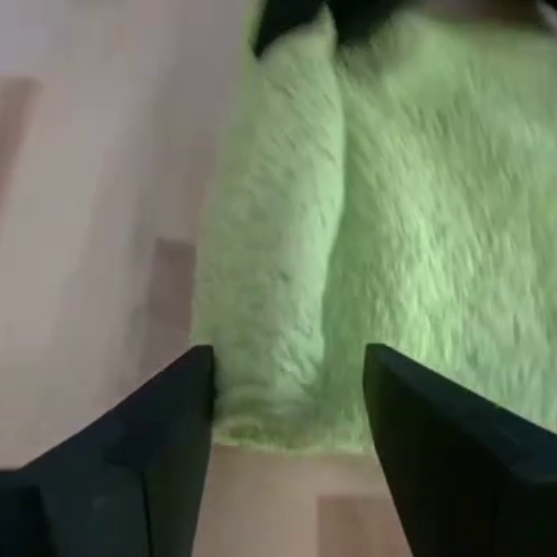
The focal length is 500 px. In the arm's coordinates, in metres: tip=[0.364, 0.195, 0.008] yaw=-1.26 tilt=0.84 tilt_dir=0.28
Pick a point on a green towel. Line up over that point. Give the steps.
Green towel: at (471, 208)
Going straight down, the gripper lands at: (293, 365)
Offset right in the image ≈ 0.056 m
Offset up in the image ≈ 0.052 m
Image right, in the arm's axes = (cos(yaw), sin(yaw)) = (cos(-1.26), sin(-1.26)) = (0.306, -0.952)
Image up, in the arm's axes = (-sin(yaw), cos(yaw)) = (0.952, 0.306)
Move = offset right · image right + offset up · image up = 0.056 · (0.306, -0.952) + 0.052 · (0.952, 0.306) = (0.067, -0.037) m
Target = tip + move = (0.364, 0.195) + (0.067, -0.037) = (0.431, 0.158) m
Length of the move = √(0.067² + (-0.037)²) = 0.077 m
Lined up to begin with (within 0.02 m)? 0.077 ≥ 0.02, so no
